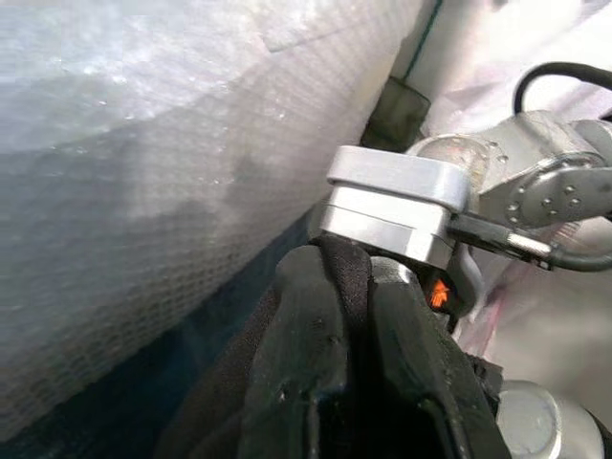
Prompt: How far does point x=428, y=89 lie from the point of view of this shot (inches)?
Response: About 20 in.

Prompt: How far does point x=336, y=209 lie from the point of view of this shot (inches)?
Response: About 5 in.

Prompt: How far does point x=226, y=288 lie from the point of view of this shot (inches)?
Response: About 12 in.

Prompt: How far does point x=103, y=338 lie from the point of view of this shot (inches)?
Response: About 8 in.

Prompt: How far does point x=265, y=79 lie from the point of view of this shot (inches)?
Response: About 7 in.

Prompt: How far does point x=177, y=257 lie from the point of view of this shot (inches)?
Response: About 8 in.

